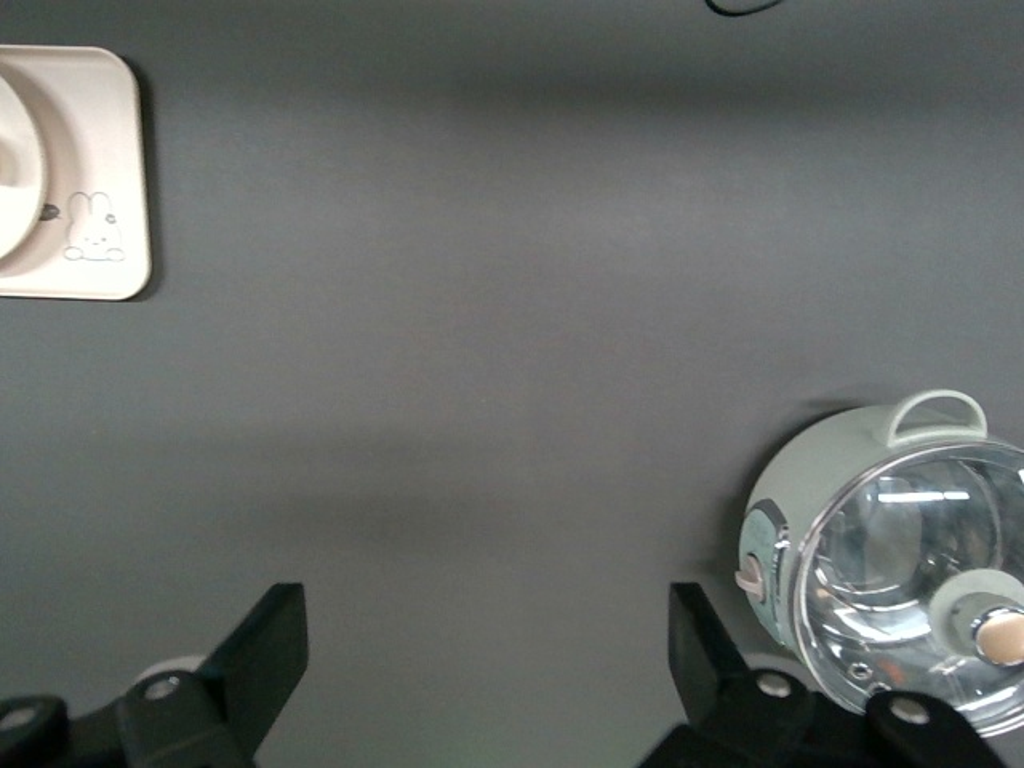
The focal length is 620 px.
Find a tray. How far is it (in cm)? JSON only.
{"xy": [101, 176], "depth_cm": 56.9}
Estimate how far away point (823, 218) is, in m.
0.547
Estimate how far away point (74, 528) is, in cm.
63.4
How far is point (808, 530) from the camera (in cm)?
47.6
